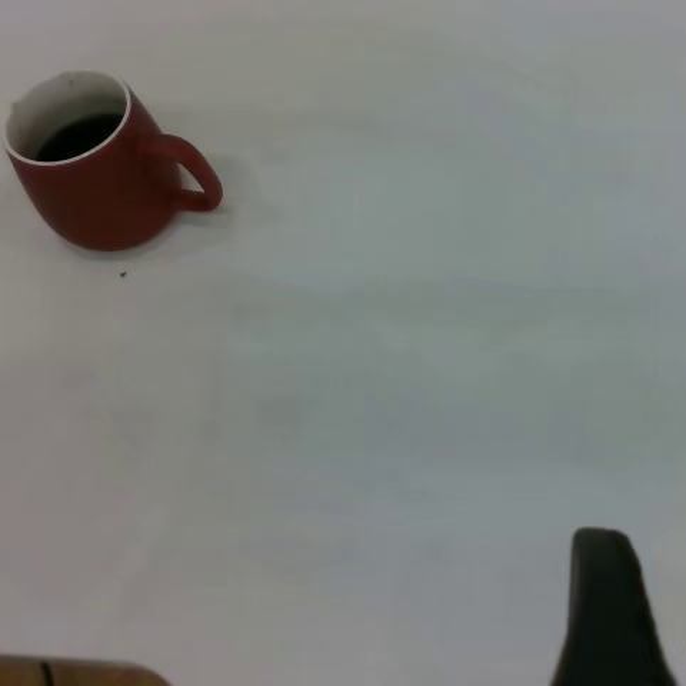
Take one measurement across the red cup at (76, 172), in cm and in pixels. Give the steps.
True size ≈ 8.8 cm
Edges: (30, 198), (158, 129)
Size in pixels = sqrt((158 - 30)^2 + (198 - 129)^2) = 145 px
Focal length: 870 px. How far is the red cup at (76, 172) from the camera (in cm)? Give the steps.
Depth = focal length * true size / size in pixels = 870 * 8.8 / 145 = 52.8 cm
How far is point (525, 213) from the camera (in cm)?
58.2
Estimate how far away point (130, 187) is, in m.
0.54
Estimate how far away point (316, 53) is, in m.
0.66
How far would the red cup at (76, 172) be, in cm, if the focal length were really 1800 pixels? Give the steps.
Depth = focal length * true size / size in pixels = 1800 * 8.8 / 145 = 109.2 cm
